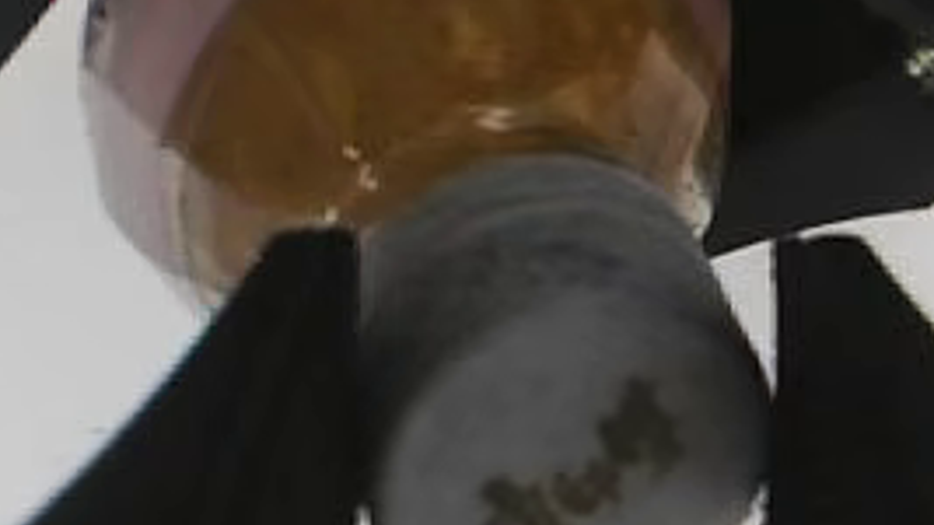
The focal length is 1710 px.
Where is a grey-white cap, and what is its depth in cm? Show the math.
Location: (557, 449)
Edges: (369, 408), (764, 382)
Span in the image = √((764 - 369)² + (408 - 382)²) = 396 px
Actual span ≈ 2.5 cm
Depth = focal length × actual span / span in the image = 1710 × 2.5 / 396 = 10.8 cm
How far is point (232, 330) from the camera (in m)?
0.102
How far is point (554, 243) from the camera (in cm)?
10.9
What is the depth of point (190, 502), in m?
0.085
